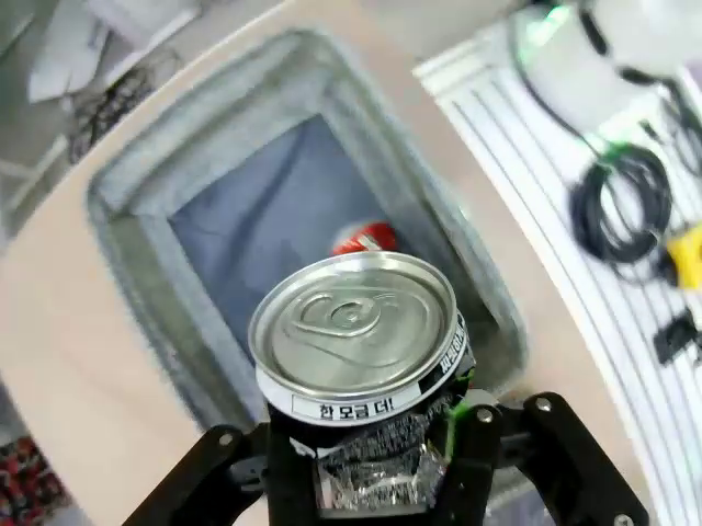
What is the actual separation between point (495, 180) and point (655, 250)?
0.772ft

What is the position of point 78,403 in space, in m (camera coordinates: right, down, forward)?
(-0.299, 0.147, 0.344)

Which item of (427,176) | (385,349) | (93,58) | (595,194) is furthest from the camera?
(93,58)

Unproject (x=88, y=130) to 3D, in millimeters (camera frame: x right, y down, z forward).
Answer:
(-1030, -542, 1247)

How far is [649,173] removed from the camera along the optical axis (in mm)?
392

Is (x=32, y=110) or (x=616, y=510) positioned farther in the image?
(x=32, y=110)

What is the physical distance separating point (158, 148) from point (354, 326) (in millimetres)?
243

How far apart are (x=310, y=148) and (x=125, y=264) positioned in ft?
0.56

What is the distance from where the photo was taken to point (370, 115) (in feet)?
0.94

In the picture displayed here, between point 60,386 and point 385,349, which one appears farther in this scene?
point 60,386

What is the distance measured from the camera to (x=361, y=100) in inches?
10.89

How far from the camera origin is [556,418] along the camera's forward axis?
0.10 metres

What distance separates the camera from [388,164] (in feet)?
0.99

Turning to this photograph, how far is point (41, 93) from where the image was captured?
123.1 centimetres

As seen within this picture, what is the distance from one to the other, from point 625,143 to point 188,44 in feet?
4.66

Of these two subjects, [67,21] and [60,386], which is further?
[67,21]

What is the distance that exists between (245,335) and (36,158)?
167.9 cm

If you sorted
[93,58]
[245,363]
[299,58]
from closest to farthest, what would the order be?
[299,58]
[245,363]
[93,58]

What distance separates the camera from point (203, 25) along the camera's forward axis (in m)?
1.21

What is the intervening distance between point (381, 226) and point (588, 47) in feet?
0.90

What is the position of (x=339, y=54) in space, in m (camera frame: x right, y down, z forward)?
(-0.008, -0.138, 0.229)

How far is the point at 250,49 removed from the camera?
0.24 meters

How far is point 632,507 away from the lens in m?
0.06
